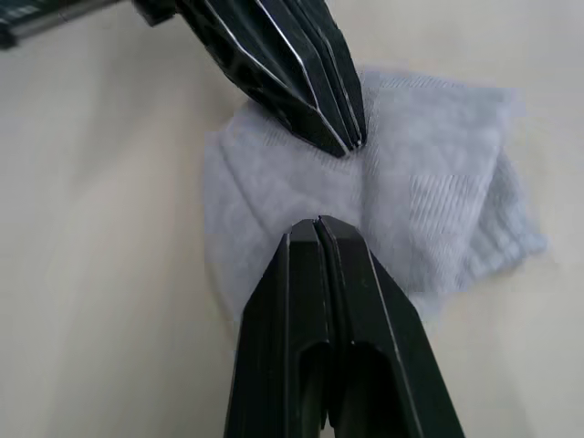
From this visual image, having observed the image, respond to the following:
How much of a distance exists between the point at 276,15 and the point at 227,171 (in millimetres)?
48

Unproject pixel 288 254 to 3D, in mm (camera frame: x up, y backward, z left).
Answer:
(-7, -69, 1)

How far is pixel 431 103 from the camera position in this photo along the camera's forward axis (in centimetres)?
11.2

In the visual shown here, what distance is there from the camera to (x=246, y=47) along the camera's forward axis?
0.323ft

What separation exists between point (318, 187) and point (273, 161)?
0.060ft

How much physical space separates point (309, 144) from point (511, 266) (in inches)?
2.65

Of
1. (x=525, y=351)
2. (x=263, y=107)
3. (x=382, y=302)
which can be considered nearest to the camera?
(x=382, y=302)

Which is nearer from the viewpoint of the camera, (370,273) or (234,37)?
(370,273)

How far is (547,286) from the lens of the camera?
92 millimetres

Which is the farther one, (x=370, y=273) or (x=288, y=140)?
(x=288, y=140)

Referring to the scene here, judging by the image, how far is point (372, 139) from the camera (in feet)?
0.360

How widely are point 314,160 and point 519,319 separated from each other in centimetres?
7.1

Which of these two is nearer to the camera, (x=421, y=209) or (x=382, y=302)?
(x=382, y=302)

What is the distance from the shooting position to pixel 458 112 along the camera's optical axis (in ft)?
0.359

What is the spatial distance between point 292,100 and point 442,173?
0.047m

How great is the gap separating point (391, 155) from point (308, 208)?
1.10 inches

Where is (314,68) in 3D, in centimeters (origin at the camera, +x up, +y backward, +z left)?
(4.1, -10.1, -0.6)

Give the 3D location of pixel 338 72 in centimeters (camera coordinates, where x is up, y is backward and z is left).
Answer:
(4.2, -10.5, -1.4)

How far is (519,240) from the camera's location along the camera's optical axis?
3.64 inches

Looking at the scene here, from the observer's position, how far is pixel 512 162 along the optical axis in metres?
0.105

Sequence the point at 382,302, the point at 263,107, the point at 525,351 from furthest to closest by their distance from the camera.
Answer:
the point at 263,107 → the point at 525,351 → the point at 382,302

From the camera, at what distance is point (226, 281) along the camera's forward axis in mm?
104

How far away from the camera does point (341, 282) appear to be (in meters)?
0.063
